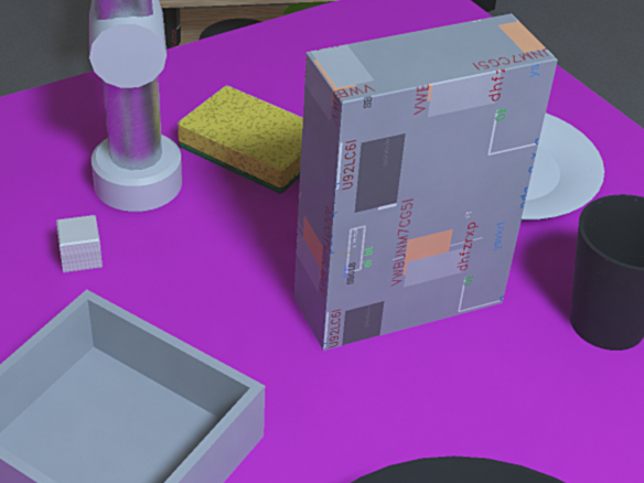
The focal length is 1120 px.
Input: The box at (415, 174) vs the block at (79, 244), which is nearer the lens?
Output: the box
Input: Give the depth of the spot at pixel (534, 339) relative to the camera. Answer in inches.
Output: 33.1 inches
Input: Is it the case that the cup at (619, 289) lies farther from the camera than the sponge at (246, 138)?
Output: no
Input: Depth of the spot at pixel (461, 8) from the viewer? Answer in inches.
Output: 46.8 inches
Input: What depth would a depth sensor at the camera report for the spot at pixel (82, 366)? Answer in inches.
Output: 31.2 inches
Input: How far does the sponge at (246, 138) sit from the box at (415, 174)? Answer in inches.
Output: 10.2 inches
